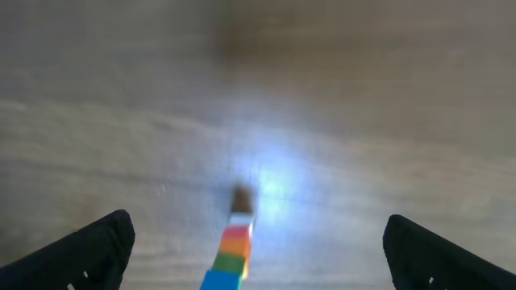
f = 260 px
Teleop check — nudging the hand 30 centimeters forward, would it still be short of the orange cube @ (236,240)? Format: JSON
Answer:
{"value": false}
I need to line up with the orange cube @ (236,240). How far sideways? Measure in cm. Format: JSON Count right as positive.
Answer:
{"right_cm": -2.1}
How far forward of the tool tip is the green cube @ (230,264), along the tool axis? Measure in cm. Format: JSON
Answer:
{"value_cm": 7.5}
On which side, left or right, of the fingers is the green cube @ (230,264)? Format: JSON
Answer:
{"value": "left"}
